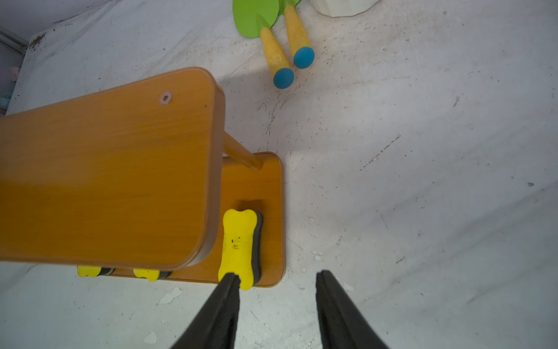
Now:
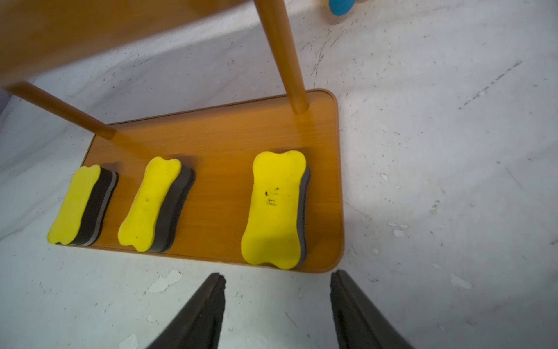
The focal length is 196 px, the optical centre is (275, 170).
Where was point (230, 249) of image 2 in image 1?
[213, 273]
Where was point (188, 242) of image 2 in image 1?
[184, 270]
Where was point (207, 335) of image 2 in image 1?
on the gripper
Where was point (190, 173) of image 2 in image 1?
hidden
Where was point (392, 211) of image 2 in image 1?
[315, 243]
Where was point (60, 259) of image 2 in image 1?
[87, 284]
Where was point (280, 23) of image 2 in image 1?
[228, 145]
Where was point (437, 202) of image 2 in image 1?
[340, 237]
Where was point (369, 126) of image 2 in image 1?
[304, 180]
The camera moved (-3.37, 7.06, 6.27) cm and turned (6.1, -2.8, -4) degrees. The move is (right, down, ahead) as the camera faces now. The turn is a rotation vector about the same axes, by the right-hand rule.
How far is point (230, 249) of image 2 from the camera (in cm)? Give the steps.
Match in image 1: (213, 273)
Lens distortion: small, but non-square pixels can throw off triangulation
Estimated depth ≈ 14.7 cm
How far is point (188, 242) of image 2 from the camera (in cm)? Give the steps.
Match in image 1: (184, 270)
Lens distortion: small, but non-square pixels can throw off triangulation
Estimated depth ≈ 16.0 cm
